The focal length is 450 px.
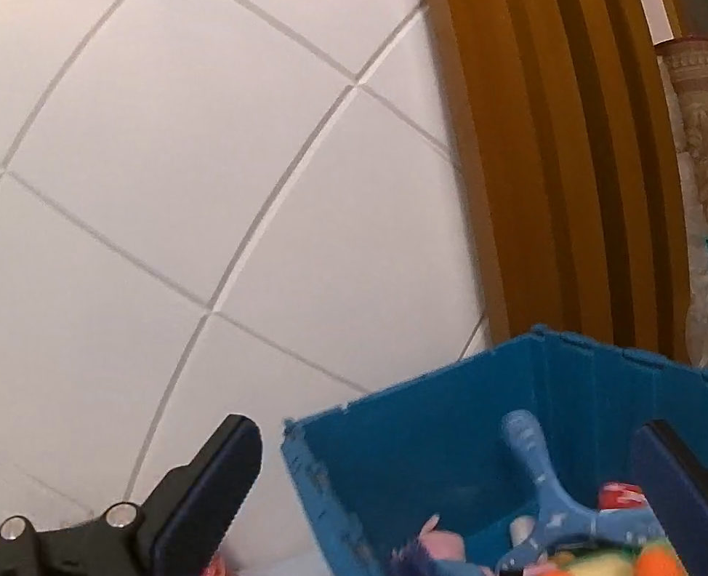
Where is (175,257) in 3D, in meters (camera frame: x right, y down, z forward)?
(-0.266, -0.044, 0.623)

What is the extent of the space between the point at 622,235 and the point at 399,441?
52.7 cm

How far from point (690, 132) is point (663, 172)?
0.241 metres

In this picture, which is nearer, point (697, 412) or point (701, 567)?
point (701, 567)

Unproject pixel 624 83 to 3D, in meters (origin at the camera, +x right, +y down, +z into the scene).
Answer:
(0.483, -0.390, 0.656)

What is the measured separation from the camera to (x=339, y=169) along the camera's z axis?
68.3 cm

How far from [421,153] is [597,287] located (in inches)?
14.79

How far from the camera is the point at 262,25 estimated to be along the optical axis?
0.618 m

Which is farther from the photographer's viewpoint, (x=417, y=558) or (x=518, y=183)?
(x=518, y=183)

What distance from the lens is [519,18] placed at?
0.602 meters

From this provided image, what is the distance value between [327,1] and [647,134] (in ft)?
2.126

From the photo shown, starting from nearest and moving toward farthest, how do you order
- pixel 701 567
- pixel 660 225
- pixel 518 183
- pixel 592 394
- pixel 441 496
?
pixel 701 567 → pixel 592 394 → pixel 441 496 → pixel 518 183 → pixel 660 225

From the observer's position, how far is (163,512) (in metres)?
0.076

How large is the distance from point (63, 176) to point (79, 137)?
0.060 m

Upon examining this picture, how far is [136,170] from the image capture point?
59.1 cm

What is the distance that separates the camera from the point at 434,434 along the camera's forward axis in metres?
0.594

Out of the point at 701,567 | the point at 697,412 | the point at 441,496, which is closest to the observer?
the point at 701,567

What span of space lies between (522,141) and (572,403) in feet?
1.348

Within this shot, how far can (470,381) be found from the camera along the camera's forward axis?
1.989 feet

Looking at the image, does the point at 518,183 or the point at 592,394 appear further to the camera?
the point at 518,183

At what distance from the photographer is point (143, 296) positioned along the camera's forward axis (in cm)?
61.4

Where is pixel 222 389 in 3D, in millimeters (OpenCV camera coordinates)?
(-208, 153, 661)

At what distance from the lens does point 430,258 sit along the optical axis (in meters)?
0.743
